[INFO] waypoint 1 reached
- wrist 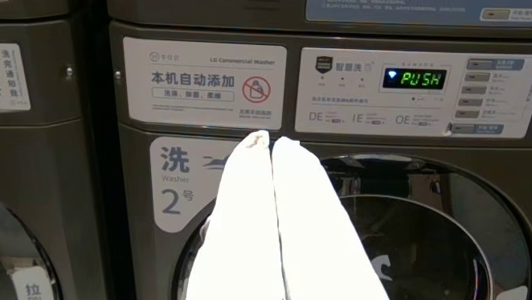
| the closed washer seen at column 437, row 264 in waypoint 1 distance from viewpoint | 77.6 cm |
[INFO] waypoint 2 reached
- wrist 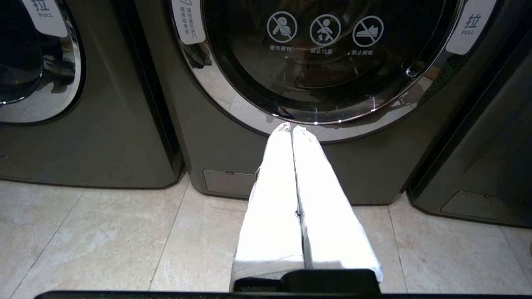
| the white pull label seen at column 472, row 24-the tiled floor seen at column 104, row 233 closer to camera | the white pull label |
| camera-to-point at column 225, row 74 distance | 52.6 cm |
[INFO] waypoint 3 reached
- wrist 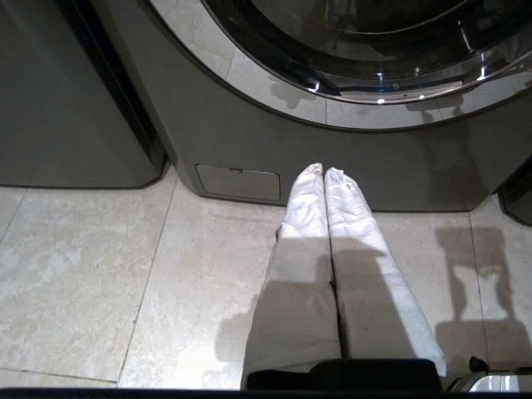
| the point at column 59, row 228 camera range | 80.7 cm |
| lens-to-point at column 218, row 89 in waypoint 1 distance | 62.4 cm |
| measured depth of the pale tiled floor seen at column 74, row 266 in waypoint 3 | 76.6 cm |
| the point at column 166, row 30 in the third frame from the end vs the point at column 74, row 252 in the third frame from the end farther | the point at column 74, row 252 in the third frame from the end |
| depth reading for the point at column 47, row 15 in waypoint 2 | 48.4 cm |
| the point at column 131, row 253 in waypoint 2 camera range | 75.6 cm |
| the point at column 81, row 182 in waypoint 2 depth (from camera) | 86.3 cm |
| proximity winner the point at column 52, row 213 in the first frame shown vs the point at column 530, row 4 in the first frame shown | the point at column 530, row 4 in the first frame shown |
